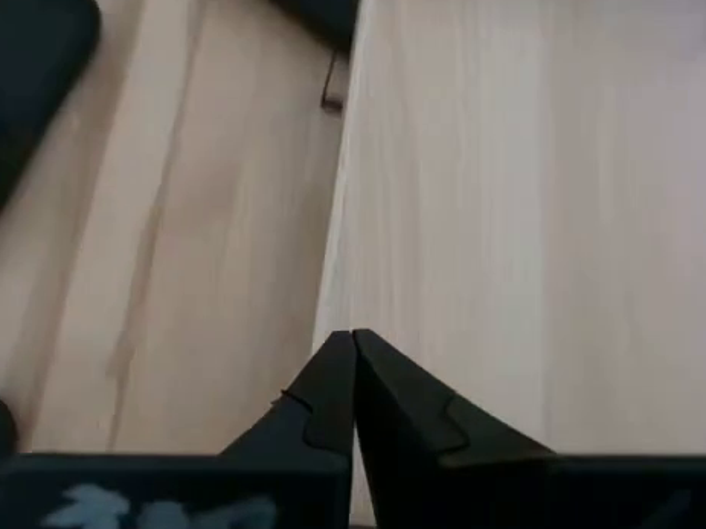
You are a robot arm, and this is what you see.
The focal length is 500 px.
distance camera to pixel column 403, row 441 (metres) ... 0.068
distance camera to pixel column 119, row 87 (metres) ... 0.359
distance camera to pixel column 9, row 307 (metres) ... 0.295
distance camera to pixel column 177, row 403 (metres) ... 0.301
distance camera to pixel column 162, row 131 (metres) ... 0.356
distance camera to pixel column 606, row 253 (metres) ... 0.223
